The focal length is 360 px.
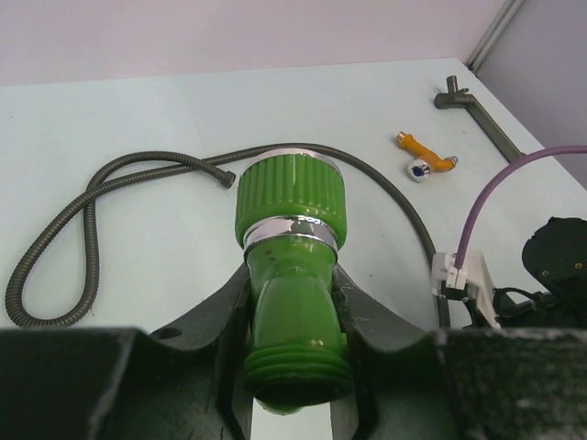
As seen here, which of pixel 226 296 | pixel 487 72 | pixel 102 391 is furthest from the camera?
pixel 487 72

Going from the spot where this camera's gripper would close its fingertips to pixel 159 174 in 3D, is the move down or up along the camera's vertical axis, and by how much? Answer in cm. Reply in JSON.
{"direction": "up", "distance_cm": 8.3}

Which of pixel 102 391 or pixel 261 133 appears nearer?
pixel 102 391

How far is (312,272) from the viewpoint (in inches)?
3.94

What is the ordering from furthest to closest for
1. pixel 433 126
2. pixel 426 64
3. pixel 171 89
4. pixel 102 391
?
pixel 426 64
pixel 433 126
pixel 171 89
pixel 102 391

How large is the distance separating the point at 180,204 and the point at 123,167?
97 mm

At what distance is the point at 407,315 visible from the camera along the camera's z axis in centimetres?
45.8

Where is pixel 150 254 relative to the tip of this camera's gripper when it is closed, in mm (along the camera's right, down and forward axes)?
(-172, 20, 277)

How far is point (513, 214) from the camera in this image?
0.606 m

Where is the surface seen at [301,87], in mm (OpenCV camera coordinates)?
(9, -254, 671)

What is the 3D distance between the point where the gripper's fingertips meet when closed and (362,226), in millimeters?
385

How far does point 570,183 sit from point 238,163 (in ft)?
2.088

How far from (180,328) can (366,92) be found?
712 millimetres

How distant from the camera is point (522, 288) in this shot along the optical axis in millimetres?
524

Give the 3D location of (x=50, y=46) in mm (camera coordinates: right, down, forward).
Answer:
(-351, -252, 506)

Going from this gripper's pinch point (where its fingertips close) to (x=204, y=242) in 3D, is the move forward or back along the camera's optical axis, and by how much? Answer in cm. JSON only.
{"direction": "forward", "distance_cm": 30.1}

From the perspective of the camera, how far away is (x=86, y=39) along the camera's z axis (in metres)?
0.518

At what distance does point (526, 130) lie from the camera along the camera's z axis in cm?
76.1

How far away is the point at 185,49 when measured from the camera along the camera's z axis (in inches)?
23.19

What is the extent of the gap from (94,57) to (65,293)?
37.1cm

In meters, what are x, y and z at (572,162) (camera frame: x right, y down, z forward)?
(0.584, -0.127, 0.750)

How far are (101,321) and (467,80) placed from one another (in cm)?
86.5

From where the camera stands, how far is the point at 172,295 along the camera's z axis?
405 mm

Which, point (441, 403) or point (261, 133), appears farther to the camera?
point (261, 133)

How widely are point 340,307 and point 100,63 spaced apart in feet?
2.028

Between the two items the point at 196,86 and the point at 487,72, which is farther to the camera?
the point at 487,72

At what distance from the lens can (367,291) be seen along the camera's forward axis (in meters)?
0.465
